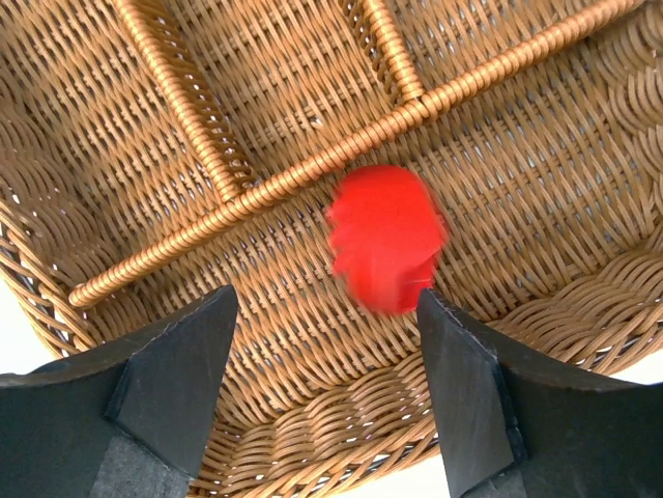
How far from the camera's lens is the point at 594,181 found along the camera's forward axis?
203 mm

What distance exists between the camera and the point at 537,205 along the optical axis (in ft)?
0.676

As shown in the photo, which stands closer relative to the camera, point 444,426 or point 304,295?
point 444,426

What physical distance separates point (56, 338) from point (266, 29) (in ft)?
0.573

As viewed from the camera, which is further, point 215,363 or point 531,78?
point 531,78

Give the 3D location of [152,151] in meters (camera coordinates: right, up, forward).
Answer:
(-0.099, 0.050, 0.214)

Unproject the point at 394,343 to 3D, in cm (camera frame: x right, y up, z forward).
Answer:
(2.9, -5.2, 21.9)

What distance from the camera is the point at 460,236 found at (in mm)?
211

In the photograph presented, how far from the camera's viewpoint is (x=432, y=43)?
200 millimetres

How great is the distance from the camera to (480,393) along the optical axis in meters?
0.082

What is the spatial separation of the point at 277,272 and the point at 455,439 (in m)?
0.140

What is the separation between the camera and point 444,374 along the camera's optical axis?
0.110 meters

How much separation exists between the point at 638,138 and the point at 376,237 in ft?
0.443

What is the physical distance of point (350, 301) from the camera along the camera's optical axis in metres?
0.214

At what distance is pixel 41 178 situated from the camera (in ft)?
0.647

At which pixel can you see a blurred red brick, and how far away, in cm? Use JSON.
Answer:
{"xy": [385, 240], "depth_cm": 17.5}

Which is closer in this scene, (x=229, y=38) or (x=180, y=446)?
(x=180, y=446)

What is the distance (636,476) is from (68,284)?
8.09 inches
